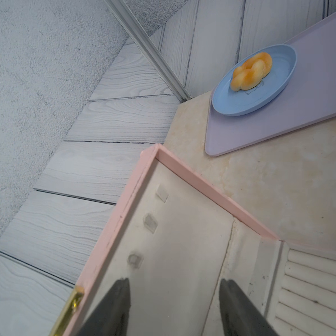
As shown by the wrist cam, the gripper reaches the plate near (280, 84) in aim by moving up.
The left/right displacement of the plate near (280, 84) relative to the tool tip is 235 millimetres right.
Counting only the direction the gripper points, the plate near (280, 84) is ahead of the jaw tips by 368 millimetres.
